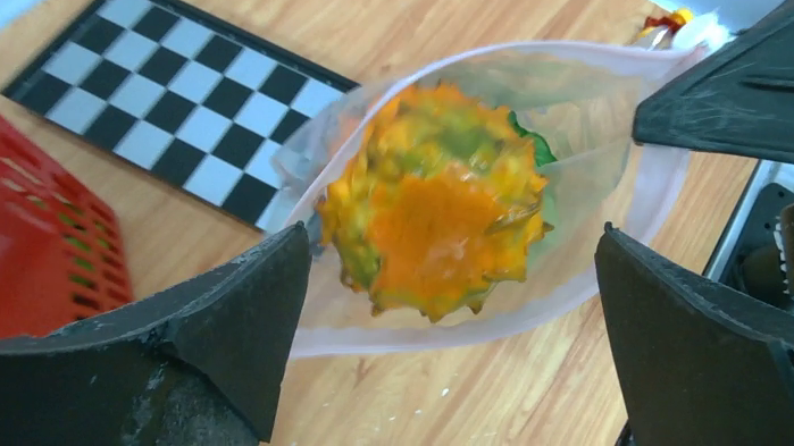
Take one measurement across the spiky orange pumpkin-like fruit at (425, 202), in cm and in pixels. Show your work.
Real size ≈ 7.3 cm
Edge pixels: (354, 156), (525, 266)
Apparent size = sqrt((525 - 354)^2 + (266 - 156)^2) = 203 px
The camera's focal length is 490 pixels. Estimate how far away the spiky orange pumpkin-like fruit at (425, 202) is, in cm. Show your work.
Depth = focal length * real size / apparent size = 490 * 7.3 / 203 = 17.6 cm
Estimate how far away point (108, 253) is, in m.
0.376
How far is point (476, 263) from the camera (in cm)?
17.4
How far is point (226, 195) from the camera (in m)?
0.411
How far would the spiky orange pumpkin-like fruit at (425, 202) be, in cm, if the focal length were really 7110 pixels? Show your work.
Depth = focal length * real size / apparent size = 7110 * 7.3 / 203 = 255.7 cm
